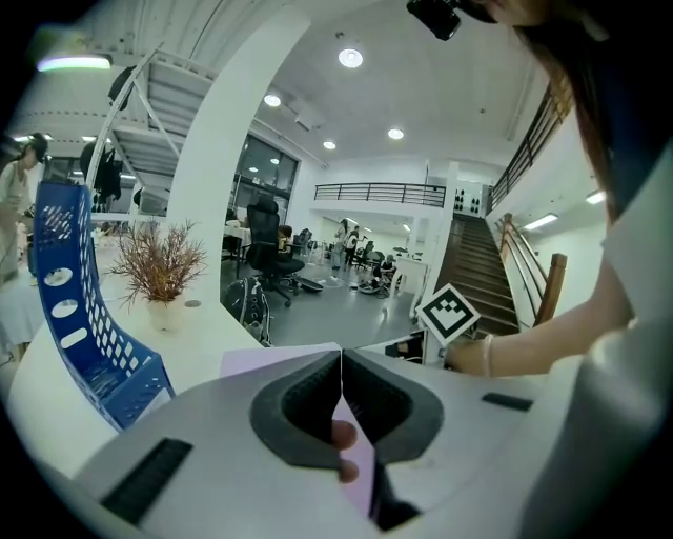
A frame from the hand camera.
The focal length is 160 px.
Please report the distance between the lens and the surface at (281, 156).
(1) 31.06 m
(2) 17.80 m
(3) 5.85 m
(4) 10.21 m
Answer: 3
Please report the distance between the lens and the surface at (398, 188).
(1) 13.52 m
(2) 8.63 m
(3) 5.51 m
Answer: 3
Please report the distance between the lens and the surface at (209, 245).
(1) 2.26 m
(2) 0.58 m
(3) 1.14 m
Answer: 2
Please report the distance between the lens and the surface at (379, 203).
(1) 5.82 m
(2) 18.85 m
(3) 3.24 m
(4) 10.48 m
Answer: 1
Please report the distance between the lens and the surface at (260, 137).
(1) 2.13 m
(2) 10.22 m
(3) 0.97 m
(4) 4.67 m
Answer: 4
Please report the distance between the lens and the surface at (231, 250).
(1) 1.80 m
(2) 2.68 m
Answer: 2
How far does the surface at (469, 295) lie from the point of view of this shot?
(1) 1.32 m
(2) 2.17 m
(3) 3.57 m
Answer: 2
